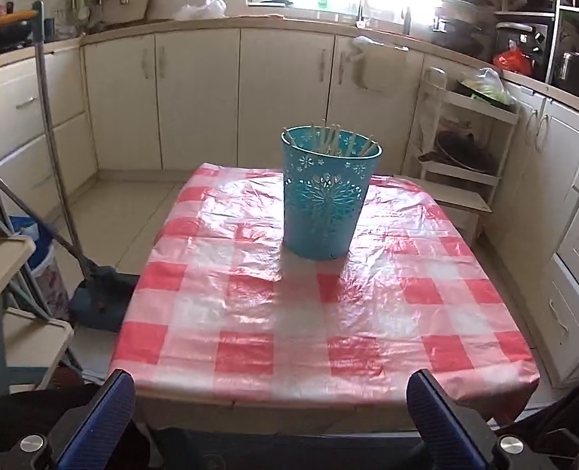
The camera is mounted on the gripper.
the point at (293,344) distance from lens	34.2 centimeters.
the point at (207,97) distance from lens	135.1 centimeters.
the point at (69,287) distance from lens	93.2 centimeters.
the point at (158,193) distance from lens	150.6 centimeters.
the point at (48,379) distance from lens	34.9 centimeters.
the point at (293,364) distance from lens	32.0 centimeters.
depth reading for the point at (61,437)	6.0 centimeters.
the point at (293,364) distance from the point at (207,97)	131.0 centimeters.
